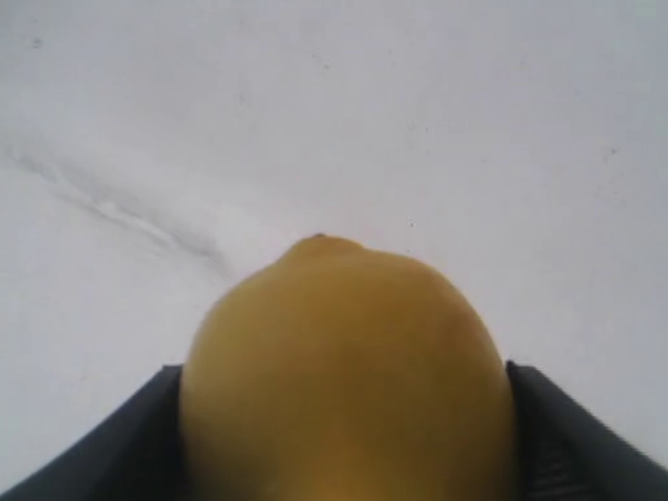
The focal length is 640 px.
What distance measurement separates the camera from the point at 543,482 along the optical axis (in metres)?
0.095

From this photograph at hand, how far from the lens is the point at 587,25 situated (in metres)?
0.203

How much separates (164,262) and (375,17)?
0.107 meters

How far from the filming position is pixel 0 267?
8.74 inches

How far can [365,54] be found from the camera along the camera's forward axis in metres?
0.210

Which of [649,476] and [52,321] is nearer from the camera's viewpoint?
[649,476]

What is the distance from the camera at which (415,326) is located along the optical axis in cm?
9.5

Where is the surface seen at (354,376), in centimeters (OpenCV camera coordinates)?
(0.3, 1.8, 9.0)

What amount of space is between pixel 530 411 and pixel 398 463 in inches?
0.99

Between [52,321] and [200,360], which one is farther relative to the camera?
[52,321]

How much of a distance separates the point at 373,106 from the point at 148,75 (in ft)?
0.247

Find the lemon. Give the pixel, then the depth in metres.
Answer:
(345,389), 0.089 metres

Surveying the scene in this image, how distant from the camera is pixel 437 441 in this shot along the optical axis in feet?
0.295

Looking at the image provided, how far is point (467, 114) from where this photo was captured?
8.18 inches

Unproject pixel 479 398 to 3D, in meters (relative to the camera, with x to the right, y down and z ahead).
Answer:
(0.021, 0.022, 0.095)

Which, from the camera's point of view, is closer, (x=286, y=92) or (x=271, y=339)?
(x=271, y=339)

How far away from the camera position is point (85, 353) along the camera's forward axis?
221 millimetres

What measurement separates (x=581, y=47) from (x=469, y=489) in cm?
16.0
